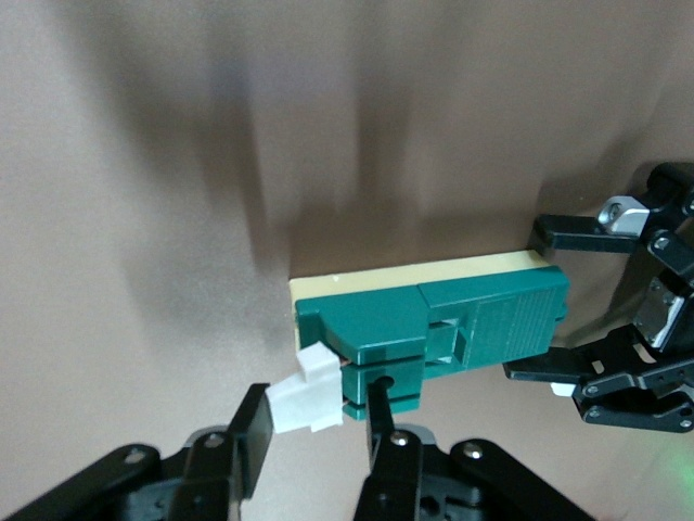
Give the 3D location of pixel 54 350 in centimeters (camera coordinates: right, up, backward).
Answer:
(-12.5, -3.7, -17.6)

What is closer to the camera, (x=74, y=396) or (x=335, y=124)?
(x=335, y=124)

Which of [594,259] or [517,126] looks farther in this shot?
[594,259]

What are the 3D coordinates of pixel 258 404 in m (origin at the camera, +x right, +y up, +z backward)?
(-0.031, -0.049, -0.144)

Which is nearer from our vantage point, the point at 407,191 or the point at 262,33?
the point at 262,33

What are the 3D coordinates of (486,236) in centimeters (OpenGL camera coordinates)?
(6.3, 1.2, -19.3)

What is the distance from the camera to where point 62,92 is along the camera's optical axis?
0.130 metres

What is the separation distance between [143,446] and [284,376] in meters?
0.101

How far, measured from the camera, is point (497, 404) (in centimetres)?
26.4

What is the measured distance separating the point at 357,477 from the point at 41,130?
253 mm

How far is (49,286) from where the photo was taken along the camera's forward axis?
0.529 feet

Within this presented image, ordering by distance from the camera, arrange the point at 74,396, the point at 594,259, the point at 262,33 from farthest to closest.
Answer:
the point at 594,259 → the point at 74,396 → the point at 262,33

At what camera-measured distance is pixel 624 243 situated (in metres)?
0.176

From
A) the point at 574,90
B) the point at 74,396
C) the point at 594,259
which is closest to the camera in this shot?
the point at 574,90

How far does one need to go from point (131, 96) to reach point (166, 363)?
11.6 centimetres

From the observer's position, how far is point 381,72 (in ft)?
0.480

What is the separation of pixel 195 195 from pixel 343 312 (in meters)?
0.071

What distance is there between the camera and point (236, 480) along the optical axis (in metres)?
0.111

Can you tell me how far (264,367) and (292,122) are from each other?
0.388ft

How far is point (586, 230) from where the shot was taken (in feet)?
0.588

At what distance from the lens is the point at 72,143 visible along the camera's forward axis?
13.8cm

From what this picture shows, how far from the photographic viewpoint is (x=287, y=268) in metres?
0.180

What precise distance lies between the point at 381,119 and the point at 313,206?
0.138ft
